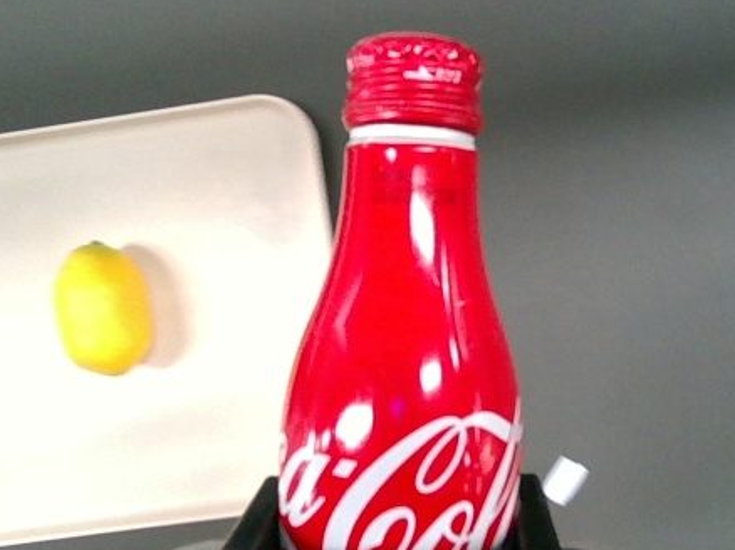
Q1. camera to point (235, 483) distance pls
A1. Approx. 42.9 cm.

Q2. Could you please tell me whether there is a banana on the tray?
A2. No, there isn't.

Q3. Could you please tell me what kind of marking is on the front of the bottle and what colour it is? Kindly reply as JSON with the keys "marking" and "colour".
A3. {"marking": "flowing script lettering", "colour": "white"}

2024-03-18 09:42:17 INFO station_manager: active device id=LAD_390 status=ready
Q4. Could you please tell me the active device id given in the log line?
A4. The active device id is LAD_390.

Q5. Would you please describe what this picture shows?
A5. A red bottle with white script lettering is in the foreground between dark gripper fingers, with a yellow lemon-like object on a cream tray to the left and a small white object on the grey surface to the right.

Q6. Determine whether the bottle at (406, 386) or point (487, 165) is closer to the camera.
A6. The bottle at (406, 386).

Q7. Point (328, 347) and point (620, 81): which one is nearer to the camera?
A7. Point (328, 347).

